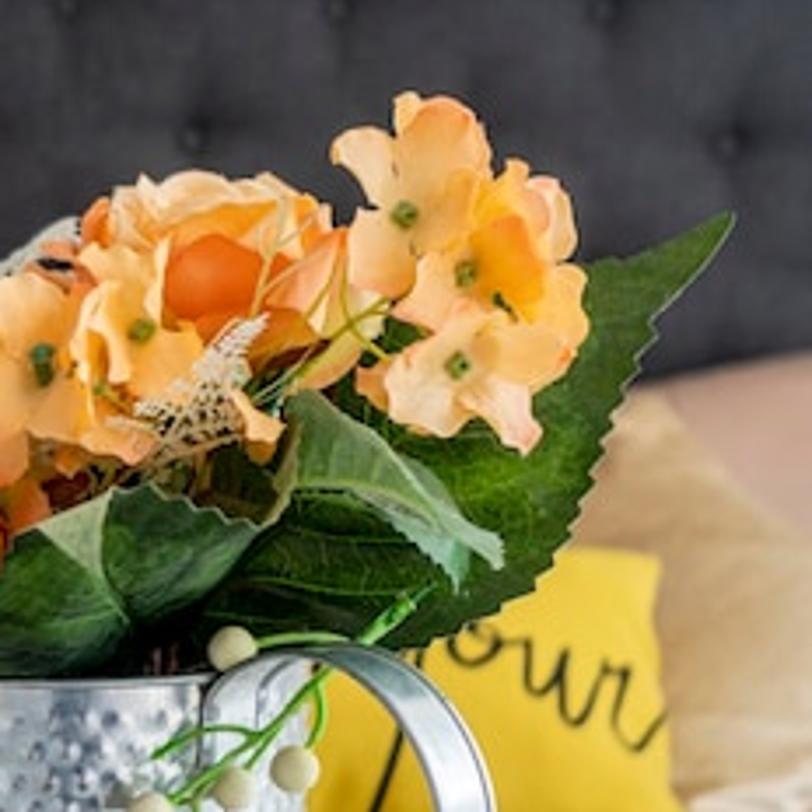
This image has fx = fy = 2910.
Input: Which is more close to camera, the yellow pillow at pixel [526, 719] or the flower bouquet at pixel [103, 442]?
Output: the flower bouquet
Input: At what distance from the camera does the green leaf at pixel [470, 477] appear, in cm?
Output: 75 centimetres
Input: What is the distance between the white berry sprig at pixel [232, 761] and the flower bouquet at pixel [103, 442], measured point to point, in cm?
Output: 9 centimetres
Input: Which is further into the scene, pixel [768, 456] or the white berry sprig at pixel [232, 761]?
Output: pixel [768, 456]
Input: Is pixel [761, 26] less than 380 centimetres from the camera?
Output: yes
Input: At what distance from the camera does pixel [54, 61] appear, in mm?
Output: 1816 millimetres
